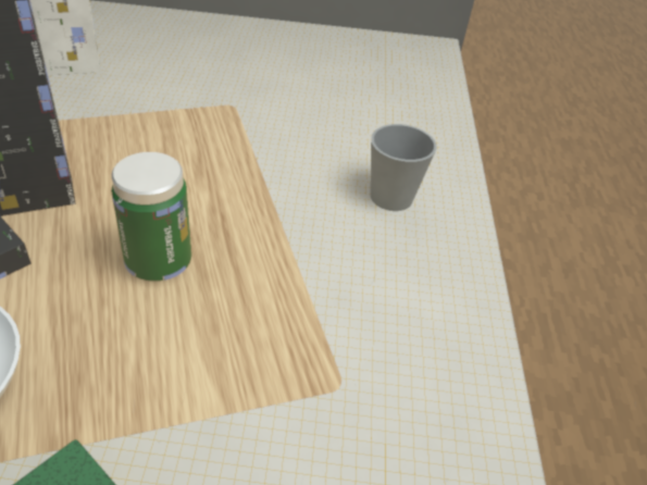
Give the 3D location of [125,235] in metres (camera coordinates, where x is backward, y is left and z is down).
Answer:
(-0.571, 0.188, -0.007)

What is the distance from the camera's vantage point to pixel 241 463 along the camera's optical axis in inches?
19.05

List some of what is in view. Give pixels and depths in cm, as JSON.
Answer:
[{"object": "cup", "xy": [395, 173], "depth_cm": 68.4}, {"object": "jar", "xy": [152, 215], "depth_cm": 54.8}]

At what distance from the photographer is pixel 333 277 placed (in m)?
0.64

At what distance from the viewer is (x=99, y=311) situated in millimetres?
578

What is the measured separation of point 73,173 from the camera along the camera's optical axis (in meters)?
0.72

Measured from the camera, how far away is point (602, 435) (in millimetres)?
1491

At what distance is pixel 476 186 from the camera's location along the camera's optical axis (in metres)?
0.78

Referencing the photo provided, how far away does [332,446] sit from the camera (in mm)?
503

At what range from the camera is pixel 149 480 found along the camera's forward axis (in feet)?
1.53
